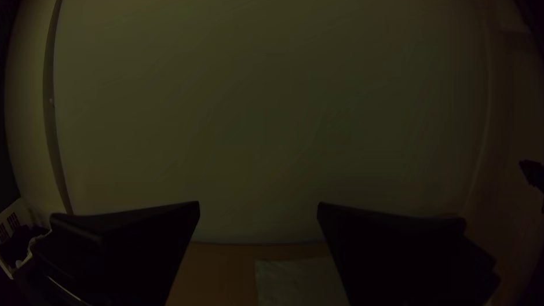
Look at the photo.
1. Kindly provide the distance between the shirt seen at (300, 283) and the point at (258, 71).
Close to 401 millimeters.
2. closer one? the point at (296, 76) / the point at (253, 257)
The point at (296, 76), it seems.
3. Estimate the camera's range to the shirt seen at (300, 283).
It's about 331 millimeters away.
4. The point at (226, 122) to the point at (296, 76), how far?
Close to 142 millimeters.
